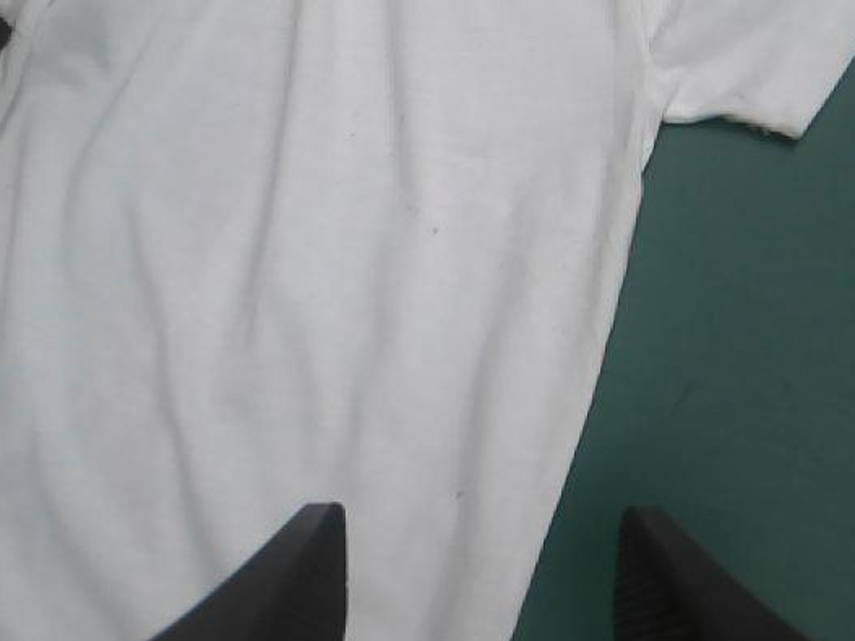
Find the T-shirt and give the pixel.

column 281, row 292

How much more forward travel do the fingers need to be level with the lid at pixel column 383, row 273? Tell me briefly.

I'd need a view that shows the lid, and this one doesn't.

